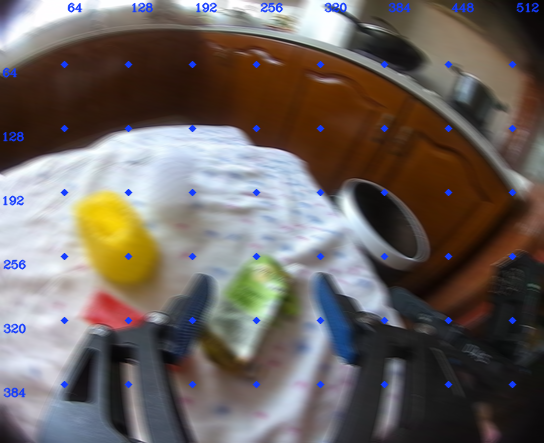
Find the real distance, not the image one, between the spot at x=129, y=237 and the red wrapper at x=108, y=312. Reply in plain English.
I get 62 mm.
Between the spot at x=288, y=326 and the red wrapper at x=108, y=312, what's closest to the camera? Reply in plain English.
The red wrapper at x=108, y=312 is closer.
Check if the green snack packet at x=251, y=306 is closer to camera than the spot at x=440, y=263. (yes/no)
yes
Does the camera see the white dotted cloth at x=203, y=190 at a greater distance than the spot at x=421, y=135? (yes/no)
no
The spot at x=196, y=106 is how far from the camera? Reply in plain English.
Somewhere near 1201 mm.
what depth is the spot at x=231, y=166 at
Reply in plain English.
Around 337 mm.
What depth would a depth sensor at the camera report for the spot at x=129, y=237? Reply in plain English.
That's 143 mm.
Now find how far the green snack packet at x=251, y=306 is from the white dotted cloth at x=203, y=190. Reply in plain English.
It comes to 179 mm.
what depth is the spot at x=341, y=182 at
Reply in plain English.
Roughly 729 mm.
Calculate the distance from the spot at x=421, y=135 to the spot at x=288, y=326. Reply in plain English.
Estimated: 632 mm.
